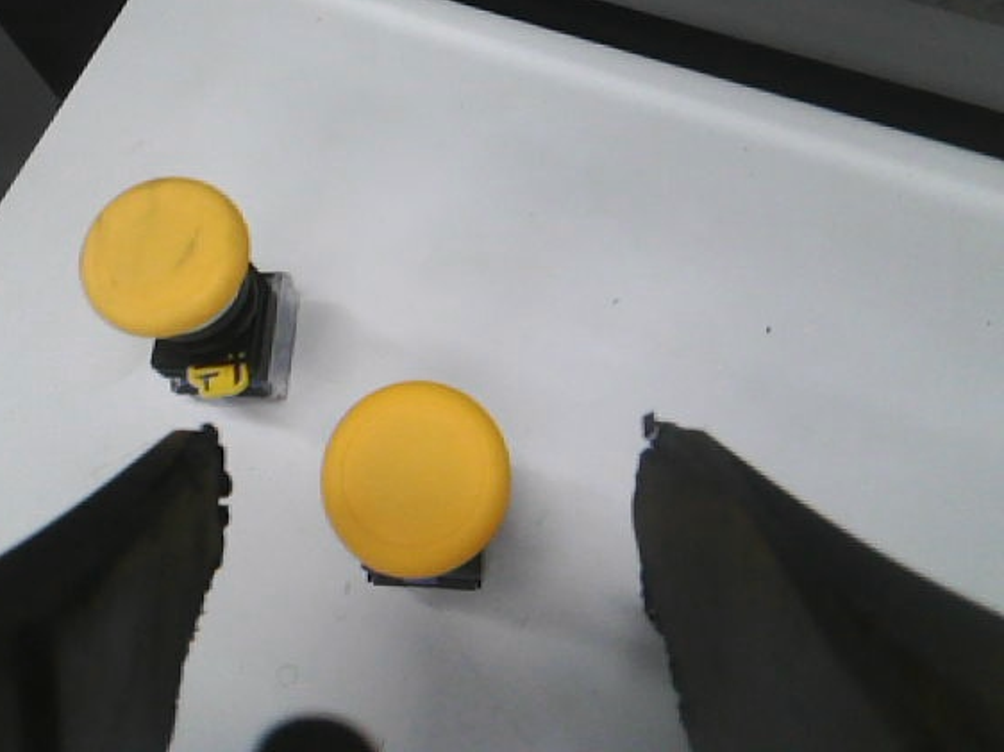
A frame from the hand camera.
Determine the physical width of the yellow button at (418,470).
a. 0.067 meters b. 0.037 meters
b. 0.037 meters
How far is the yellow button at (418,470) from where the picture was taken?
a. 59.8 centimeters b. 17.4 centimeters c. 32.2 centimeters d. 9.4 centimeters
b. 17.4 centimeters
